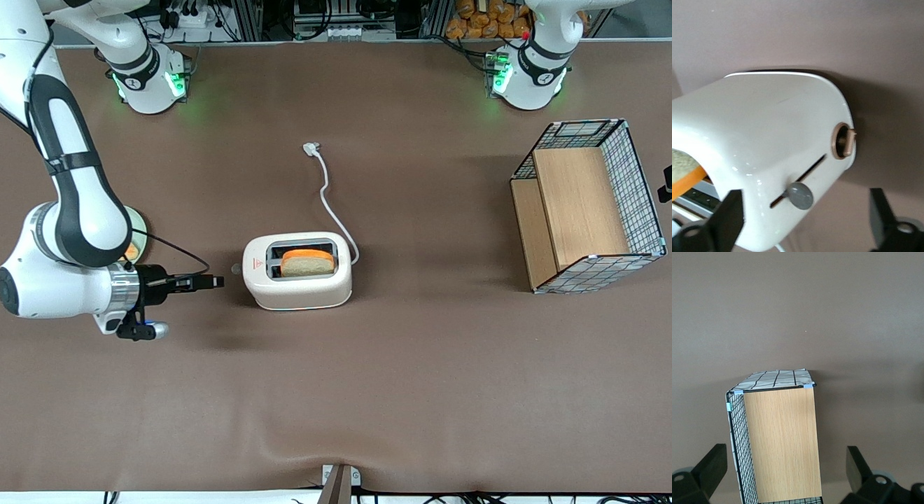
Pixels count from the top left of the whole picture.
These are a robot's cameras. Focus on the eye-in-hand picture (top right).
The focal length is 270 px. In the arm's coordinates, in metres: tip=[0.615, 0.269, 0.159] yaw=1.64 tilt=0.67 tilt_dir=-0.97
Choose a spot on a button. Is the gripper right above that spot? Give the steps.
Button: pixel (800, 195)
Where the gripper would land: (905, 92)
Gap right in the picture ≈ -0.033 m
Gap up in the picture ≈ -0.049 m
Picture right, in the arm's axes = (cos(yaw), sin(yaw)) = (cos(1.64), sin(1.64)) = (-0.069, 0.998)
Picture up, in the arm's axes = (-sin(yaw), cos(yaw)) = (-0.998, -0.069)
Move = gap right × picture right + gap up × picture up = -0.033 × (-0.069, 0.998) + (-0.049) × (-0.998, -0.069) = (0.051, -0.030) m
Goal = tip + move = (0.615, 0.269) + (0.051, -0.030) = (0.666, 0.239) m
Length of the move = √(0.051² + (-0.030)²) = 0.059 m
Lined up (within 0.02 m)? 0.059 ≥ 0.02, so no
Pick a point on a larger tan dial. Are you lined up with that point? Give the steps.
Larger tan dial: pixel (844, 140)
Where the gripper would land: (905, 92)
Gap right in the picture ≈ -0.046 m
Gap up in the picture ≈ -0.051 m
Picture right, in the arm's axes = (cos(yaw), sin(yaw)) = (cos(1.64), sin(1.64)) = (-0.069, 0.998)
Picture up, in the arm's axes = (-sin(yaw), cos(yaw)) = (-0.998, -0.069)
Move = gap right × picture right + gap up × picture up = -0.046 × (-0.069, 0.998) + (-0.051) × (-0.998, -0.069) = (0.054, -0.042) m
Goal = tip + move = (0.615, 0.269) + (0.054, -0.042) = (0.669, 0.227) m
Length of the move = √(0.054² + (-0.042)²) = 0.068 m
Lined up (within 0.02 m)? 0.068 ≥ 0.02, so no
